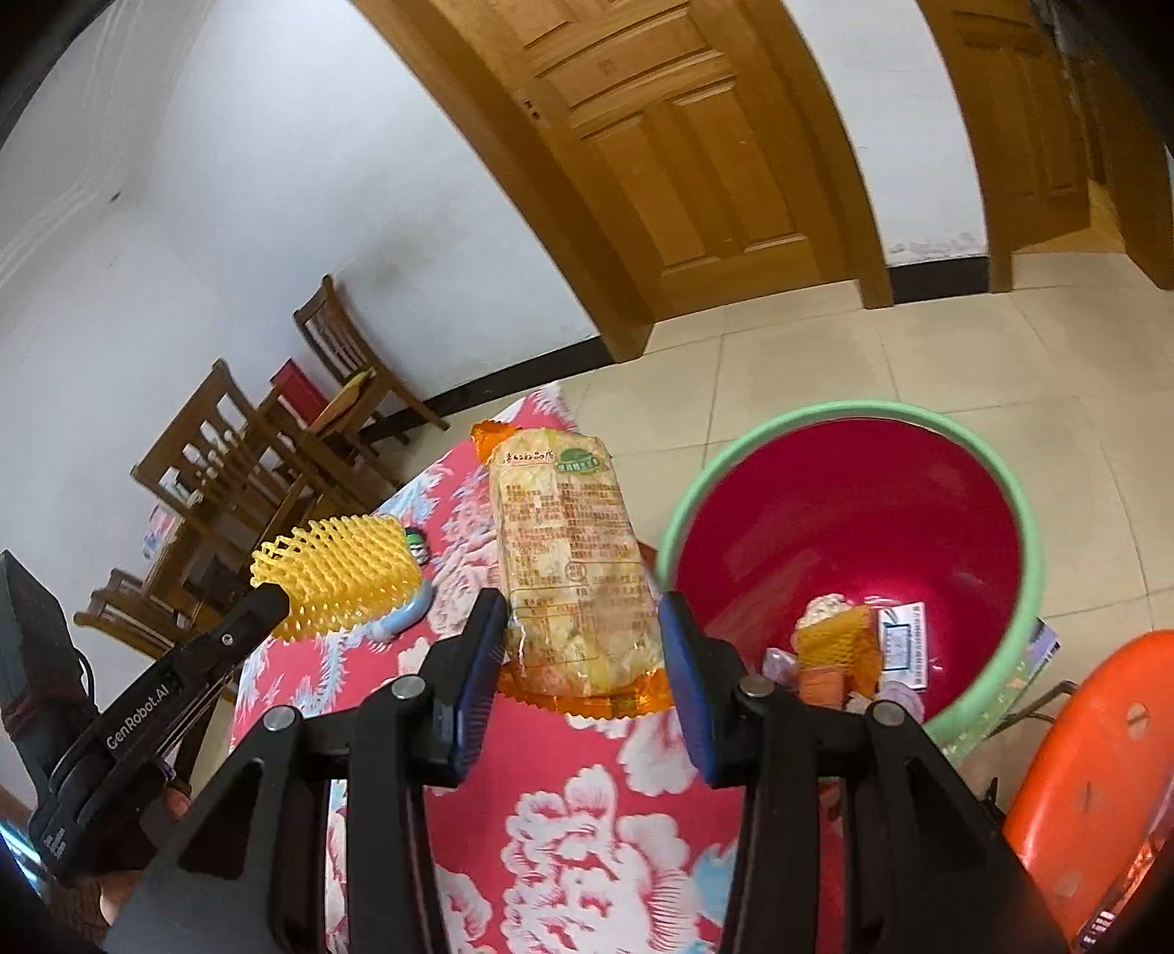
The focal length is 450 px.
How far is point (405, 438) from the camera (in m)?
2.240
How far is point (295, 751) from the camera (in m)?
0.054
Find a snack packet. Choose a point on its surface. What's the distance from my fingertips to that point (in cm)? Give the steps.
Where the fingertips would meet: at (587, 610), depth ≈ 12.9 cm
Snack packet: at (569, 558), depth ≈ 11.8 cm
Ahead = object depth - fingertip depth = 11.8 - 12.9 = -1.1 cm
Right of the fingertips ≈ -0.5 cm
Down from the fingertips ≈ -1.7 cm
Straight-line distance = √(ahead² + right² + down²) = √((-1.1)² + (-0.5)² + (-1.7)²) = 2.1 cm
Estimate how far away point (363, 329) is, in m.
1.813
